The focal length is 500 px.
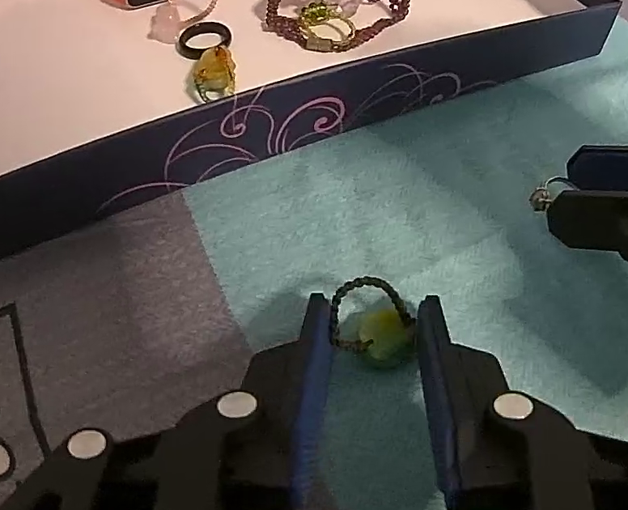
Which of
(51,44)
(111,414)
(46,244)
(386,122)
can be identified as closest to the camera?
(111,414)

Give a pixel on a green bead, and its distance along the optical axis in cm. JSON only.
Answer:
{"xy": [377, 332], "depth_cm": 12.6}

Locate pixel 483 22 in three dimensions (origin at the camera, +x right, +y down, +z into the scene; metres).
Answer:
(0.079, -0.109, 0.207)

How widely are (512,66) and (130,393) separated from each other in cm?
17.6

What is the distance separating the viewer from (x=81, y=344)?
0.126 m

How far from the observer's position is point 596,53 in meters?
0.196

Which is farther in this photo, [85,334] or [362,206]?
[362,206]

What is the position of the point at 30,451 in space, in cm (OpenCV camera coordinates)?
(-7.6, 5.4, 10.9)

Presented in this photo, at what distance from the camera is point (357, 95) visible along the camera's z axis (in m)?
0.152

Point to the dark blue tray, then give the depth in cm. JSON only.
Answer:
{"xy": [285, 134], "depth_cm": 15.4}

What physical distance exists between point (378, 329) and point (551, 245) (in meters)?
0.064

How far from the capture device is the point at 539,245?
14.4cm

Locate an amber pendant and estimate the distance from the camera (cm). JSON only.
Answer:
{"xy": [210, 74], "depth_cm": 16.7}

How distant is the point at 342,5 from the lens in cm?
19.7

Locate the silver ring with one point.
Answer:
(541, 196)

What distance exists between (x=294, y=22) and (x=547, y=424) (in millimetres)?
182

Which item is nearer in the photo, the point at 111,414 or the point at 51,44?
the point at 111,414

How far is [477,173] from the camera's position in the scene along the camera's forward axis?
0.522 feet

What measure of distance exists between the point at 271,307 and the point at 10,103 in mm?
142

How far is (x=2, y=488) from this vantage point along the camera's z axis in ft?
0.336

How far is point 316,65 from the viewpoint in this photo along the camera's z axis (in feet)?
0.605
